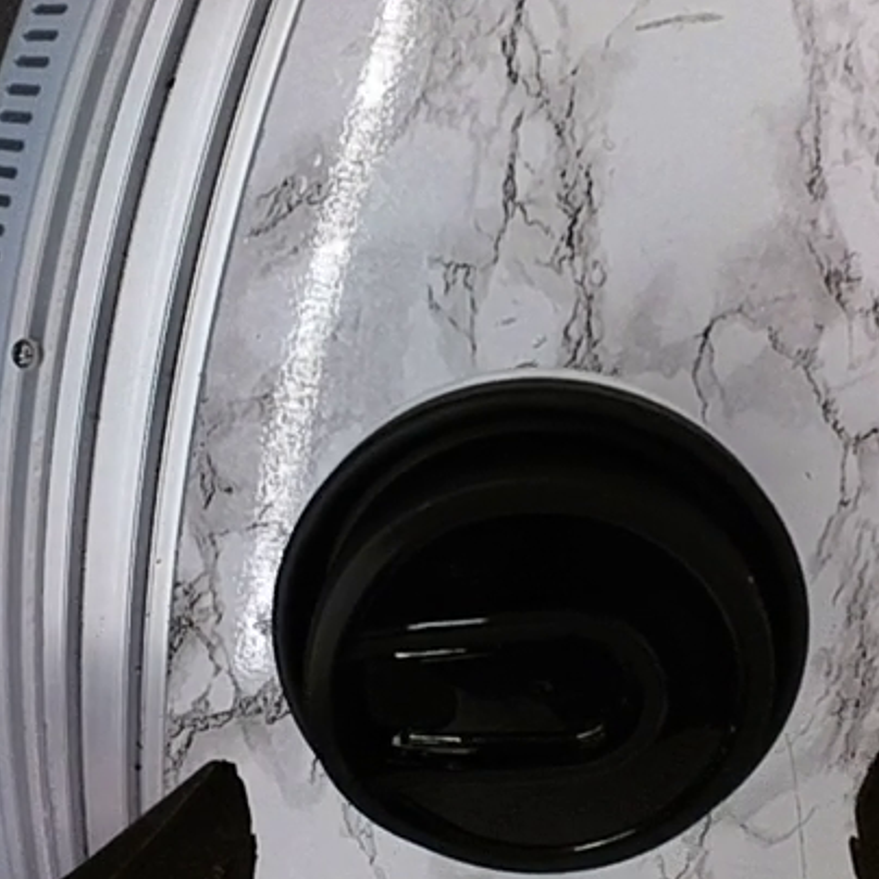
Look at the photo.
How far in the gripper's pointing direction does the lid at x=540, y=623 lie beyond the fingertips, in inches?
0.7
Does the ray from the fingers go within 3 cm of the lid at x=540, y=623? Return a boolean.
True
